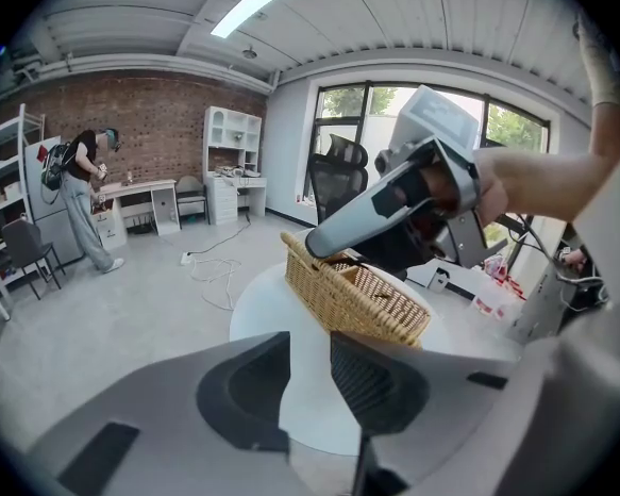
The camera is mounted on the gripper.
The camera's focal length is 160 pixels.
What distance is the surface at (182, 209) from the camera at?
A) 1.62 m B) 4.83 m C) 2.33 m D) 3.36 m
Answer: C) 2.33 m
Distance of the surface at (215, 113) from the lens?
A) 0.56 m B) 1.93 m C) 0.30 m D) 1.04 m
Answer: B) 1.93 m
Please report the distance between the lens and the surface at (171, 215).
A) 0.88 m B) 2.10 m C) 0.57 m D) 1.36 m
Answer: B) 2.10 m
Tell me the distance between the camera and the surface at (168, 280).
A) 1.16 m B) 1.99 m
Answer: A) 1.16 m
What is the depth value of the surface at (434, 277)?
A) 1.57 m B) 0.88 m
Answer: A) 1.57 m
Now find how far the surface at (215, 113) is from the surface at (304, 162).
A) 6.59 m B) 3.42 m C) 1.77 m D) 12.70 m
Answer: C) 1.77 m
